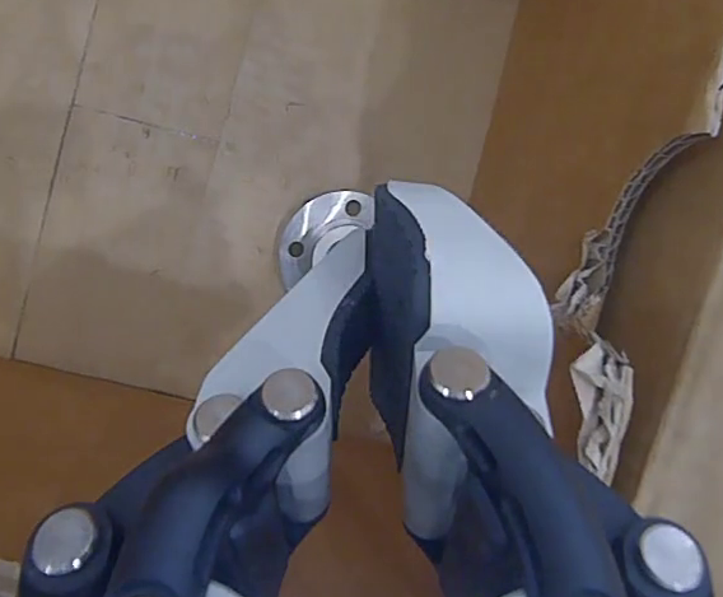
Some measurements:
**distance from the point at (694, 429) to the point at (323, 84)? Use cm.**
Approximately 19.6 cm.

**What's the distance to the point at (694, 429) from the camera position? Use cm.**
Approximately 12.3 cm.

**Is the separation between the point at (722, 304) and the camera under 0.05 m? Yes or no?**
No.

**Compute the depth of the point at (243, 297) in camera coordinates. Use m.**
Approximately 0.272 m.

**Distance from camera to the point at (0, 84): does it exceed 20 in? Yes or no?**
No.

